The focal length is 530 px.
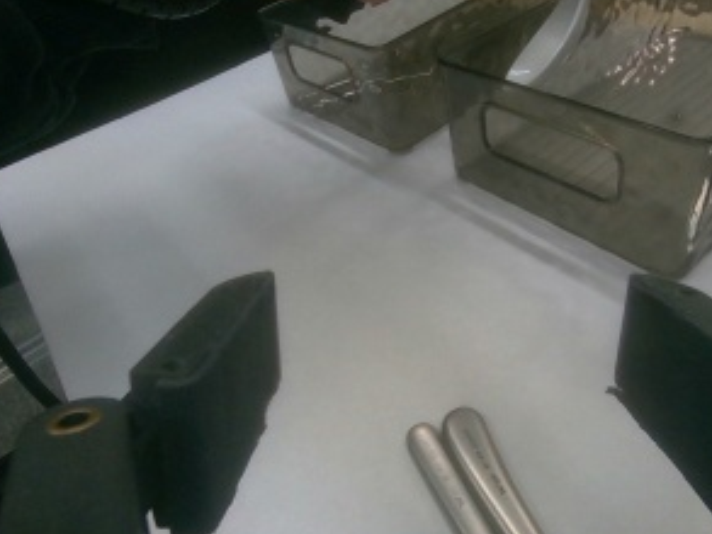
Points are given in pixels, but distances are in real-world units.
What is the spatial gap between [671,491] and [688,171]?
0.120 metres

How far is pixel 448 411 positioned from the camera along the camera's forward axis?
216 mm

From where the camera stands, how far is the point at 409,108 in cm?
34.9

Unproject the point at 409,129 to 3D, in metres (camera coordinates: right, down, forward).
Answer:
(0.037, -0.093, 0.358)

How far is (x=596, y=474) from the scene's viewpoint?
183mm

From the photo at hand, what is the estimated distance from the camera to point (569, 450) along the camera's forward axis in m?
0.192

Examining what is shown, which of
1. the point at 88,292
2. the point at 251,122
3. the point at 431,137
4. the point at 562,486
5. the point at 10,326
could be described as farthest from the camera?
the point at 10,326

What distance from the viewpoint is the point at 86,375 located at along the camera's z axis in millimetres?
280

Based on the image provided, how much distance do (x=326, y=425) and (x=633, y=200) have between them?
0.165m

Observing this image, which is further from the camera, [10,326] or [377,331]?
[10,326]

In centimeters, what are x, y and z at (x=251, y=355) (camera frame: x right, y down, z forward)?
(-1.6, 1.4, 8.4)

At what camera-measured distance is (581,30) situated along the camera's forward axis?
1.101 feet

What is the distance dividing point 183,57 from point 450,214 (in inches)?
37.24

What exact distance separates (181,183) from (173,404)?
358mm

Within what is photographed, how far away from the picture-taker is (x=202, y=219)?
0.360m

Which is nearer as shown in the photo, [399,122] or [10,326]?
[399,122]

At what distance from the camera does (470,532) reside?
17.8 centimetres

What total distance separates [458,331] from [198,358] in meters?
0.186

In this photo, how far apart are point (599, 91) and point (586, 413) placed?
0.262m

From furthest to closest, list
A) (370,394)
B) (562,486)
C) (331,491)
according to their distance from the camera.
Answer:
1. (370,394)
2. (331,491)
3. (562,486)

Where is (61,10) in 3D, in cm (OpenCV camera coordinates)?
(-13.4, -11.8, 25.4)

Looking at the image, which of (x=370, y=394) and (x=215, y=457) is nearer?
(x=215, y=457)

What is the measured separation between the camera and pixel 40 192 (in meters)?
0.433
